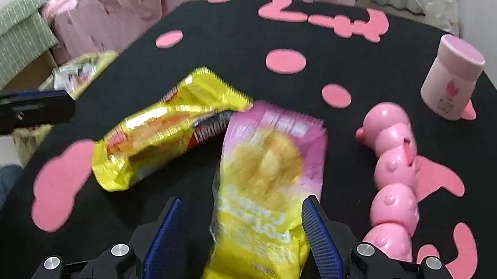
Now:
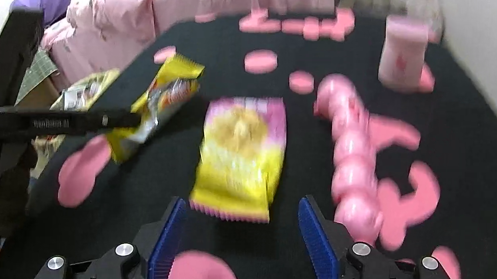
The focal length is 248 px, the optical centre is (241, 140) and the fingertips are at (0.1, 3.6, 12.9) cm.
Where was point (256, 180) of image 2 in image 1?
[286, 253]
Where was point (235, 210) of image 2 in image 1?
out of view
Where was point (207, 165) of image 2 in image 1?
[228, 236]
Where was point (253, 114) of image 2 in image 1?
[287, 142]
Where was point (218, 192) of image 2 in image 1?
[238, 276]
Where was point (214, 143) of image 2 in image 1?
[235, 189]
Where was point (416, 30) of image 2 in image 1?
[472, 55]
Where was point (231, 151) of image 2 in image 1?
[255, 201]
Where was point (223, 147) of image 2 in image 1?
[246, 194]
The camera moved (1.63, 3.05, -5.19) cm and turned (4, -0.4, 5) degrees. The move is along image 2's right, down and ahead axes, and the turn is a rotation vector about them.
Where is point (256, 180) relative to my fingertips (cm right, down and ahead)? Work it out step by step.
Match in image 1: (286, 253)
Lens distortion: significant, but it mostly cancels in the depth
Without the rotation = (286, 253) rotated by (-4, 0.4, -5) degrees = (300, 270)
Disparity in y = 270 - 180 = 90 px
Pixels from centre = 270 - 140 = 130 px
Depth = (focal length · move down - pixels from centre · move ahead) / disparity = (248 · 3.05 - 130 · (-5.19)) / 90 = (756.4 - (-674.7)) / 90 = 1431.1 / 90 = 15.9 cm
Right of the camera = (x - centre x) · depth / focal length = (256 - 241) · 15.9 / 248 = 1.0 cm
Down from the camera = (y - centre y) · depth / focal length = (180 - 140) · 15.9 / 248 = 2.6 cm
From the fingertips = (right, down, depth) - fingertips = (1.0, 2.6, 15.9) - (0.1, 3.6, 12.9) = (0.9, -1.0, 3.0) cm
Is that point where the fingertips would close? no
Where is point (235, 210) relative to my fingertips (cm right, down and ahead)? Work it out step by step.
Match in image 1: out of view, so can't triangulate
Depth ≈ 13.7 cm
Right of the camera = (x - centre x) · depth / focal length = (235 - 241) · 13.7 / 248 = -0.3 cm
Down from the camera = (y - centre y) · depth / focal length = (210 - 140) · 13.7 / 248 = 3.9 cm
From the fingertips = (right, down, depth) - fingertips = (-0.3, 3.9, 13.7) - (0.1, 3.6, 12.9) = (-0.4, 0.3, 0.8) cm
Is that point where the fingertips would close? maybe
